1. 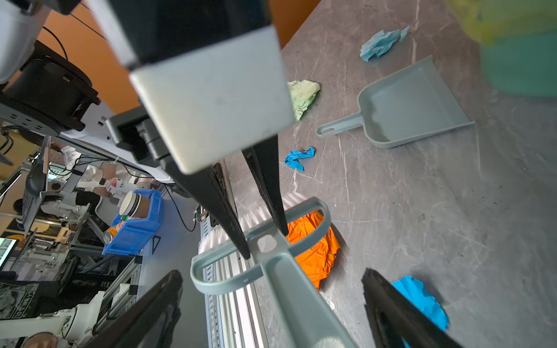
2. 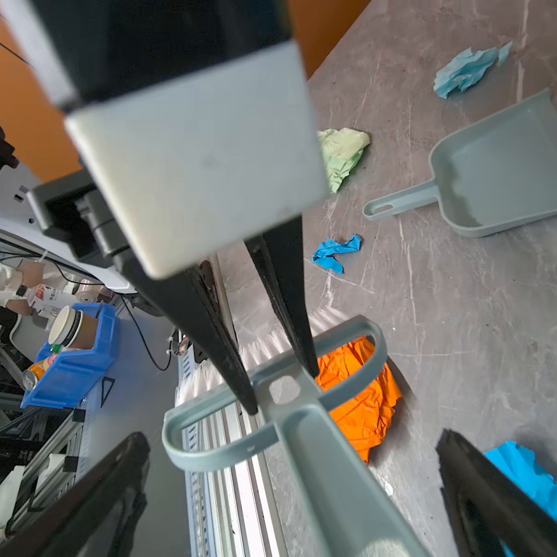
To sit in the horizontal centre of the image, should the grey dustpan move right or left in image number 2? Left
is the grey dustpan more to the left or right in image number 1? Right
